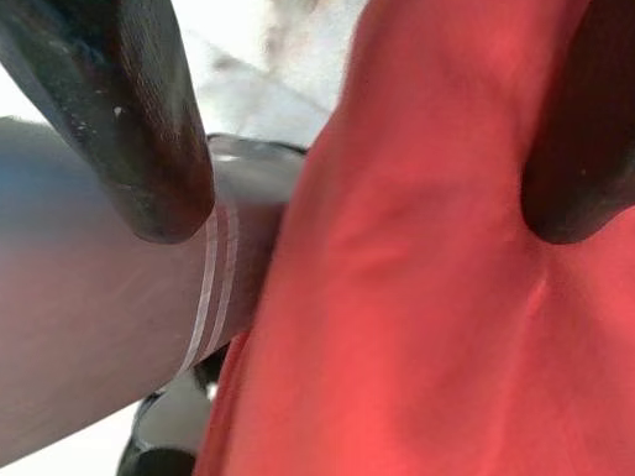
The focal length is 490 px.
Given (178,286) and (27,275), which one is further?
(178,286)

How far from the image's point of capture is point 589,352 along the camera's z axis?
0.093 m

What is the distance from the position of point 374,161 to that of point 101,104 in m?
0.051

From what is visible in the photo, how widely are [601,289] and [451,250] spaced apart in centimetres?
3.1

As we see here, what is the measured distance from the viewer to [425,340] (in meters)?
0.088

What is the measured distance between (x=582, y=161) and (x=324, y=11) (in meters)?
0.624

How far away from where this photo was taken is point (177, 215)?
0.088 m

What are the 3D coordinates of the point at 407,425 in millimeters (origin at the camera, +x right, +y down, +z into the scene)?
(15, 32, 82)

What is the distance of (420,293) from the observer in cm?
9.0

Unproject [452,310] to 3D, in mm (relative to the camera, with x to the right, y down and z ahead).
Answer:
(25, 13, 90)

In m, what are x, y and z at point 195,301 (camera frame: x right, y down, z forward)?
(-0.037, 0.019, 0.149)

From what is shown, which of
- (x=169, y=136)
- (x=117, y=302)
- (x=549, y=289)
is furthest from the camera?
(x=117, y=302)

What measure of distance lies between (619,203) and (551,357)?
0.106ft

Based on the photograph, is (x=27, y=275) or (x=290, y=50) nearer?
(x=27, y=275)

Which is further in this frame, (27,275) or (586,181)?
(27,275)

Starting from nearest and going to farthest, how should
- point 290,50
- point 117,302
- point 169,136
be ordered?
point 169,136
point 117,302
point 290,50

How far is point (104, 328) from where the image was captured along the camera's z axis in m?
0.122

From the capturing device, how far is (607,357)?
0.093 metres

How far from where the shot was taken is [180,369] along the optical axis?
15.9 centimetres

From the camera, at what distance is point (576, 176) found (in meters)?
0.077

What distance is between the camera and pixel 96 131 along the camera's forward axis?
62 millimetres

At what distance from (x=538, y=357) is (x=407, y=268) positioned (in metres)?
0.031

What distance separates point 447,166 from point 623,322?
0.154ft
